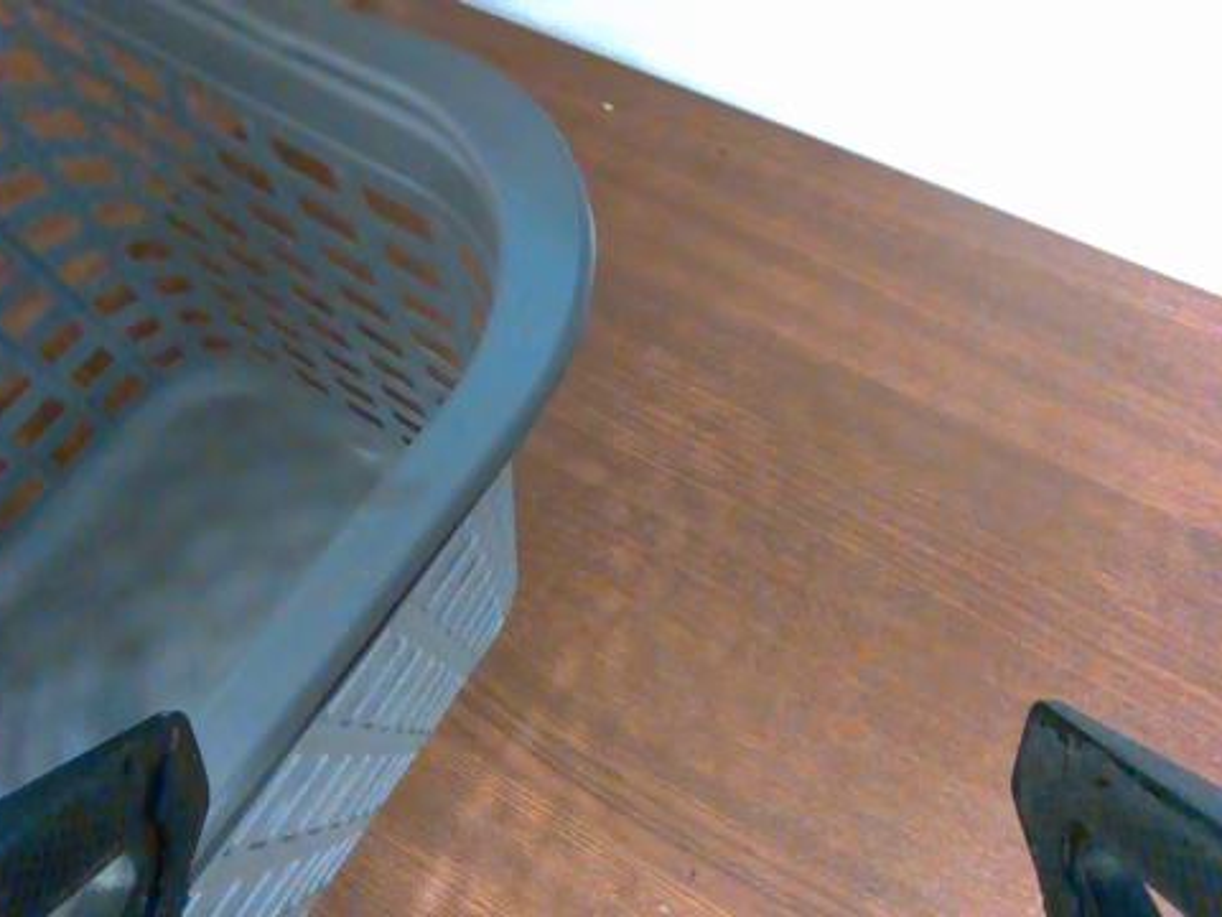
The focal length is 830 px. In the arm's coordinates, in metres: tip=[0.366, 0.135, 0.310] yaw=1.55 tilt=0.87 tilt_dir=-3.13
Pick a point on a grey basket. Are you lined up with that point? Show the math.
Grey basket: at (197, 225)
Where the gripper would land, going straight down: (636, 809)
Error right in the picture ≈ -0.183 m
Error up in the picture ≈ 0.219 m
Picture right, in the arm's axes = (cos(yaw), sin(yaw)) = (cos(1.55), sin(1.55)) = (0.021, 1.000)
Picture up, in the arm's axes = (-sin(yaw), cos(yaw)) = (-1.000, 0.021)
Move = error right × picture right + error up × picture up = -0.183 × (0.021, 1.000) + 0.219 × (-1.000, 0.021) = (-0.223, -0.178) m
Target = tip + move = (0.366, 0.135) + (-0.223, -0.178) = (0.143, -0.043) m
Length of the move = √((-0.223)² + (-0.178)²) = 0.285 m
Lined up (within 0.02 m)? 0.285 ≥ 0.02, so no
